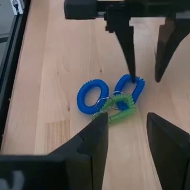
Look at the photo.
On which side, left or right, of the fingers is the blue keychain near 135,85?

Right, that's it.

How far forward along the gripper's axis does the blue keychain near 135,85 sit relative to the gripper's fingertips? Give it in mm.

The blue keychain near 135,85: 133 mm.

